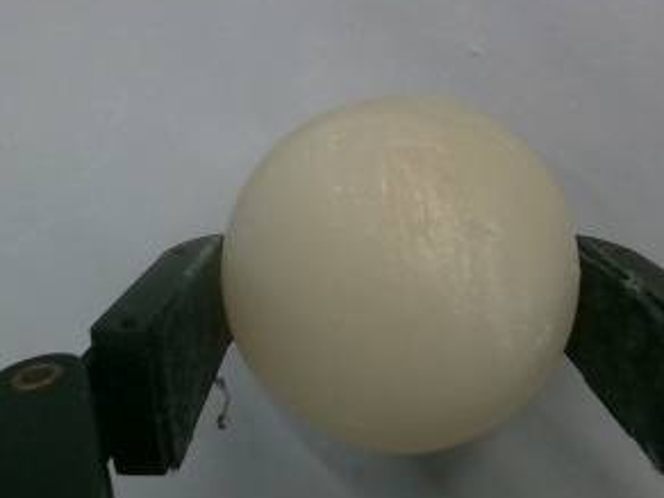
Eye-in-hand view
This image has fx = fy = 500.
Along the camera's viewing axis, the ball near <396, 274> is 73 millimeters out.
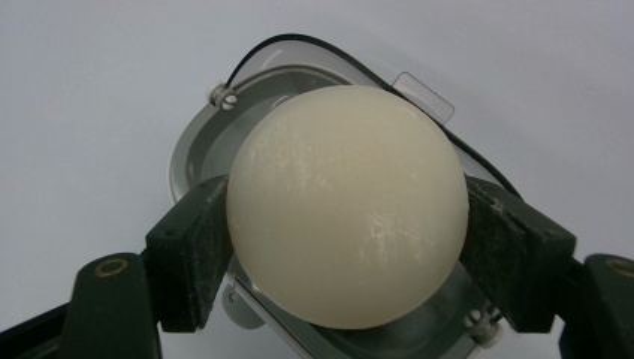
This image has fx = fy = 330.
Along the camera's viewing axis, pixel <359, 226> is 74 millimeters out.
